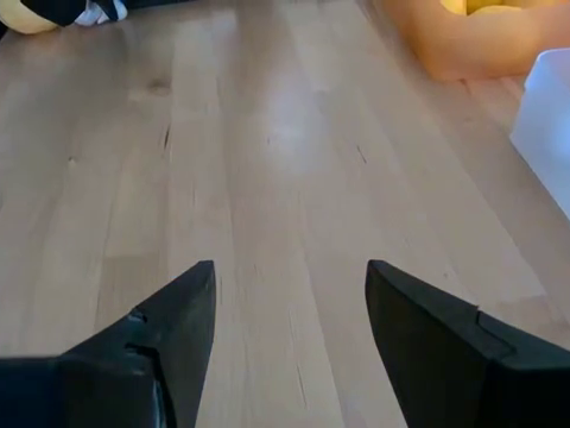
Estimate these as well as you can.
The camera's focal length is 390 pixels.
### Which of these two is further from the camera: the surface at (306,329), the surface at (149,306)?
surface at (306,329)

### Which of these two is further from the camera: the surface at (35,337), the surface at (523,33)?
surface at (523,33)

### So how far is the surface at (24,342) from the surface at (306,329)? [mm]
176

